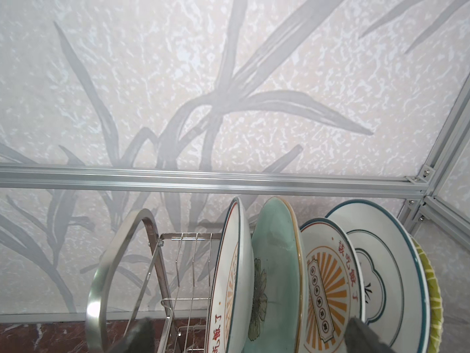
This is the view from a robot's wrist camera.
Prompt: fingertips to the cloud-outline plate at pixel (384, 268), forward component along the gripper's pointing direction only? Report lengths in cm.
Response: 11.8

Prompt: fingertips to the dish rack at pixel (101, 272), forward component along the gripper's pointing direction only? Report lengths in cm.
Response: 9.5

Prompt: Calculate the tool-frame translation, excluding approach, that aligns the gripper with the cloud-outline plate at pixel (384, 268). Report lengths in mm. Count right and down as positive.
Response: 141, 77

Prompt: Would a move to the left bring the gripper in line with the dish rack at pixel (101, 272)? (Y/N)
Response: Y

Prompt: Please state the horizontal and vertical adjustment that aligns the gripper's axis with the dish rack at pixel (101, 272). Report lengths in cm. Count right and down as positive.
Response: -13.9, 6.1

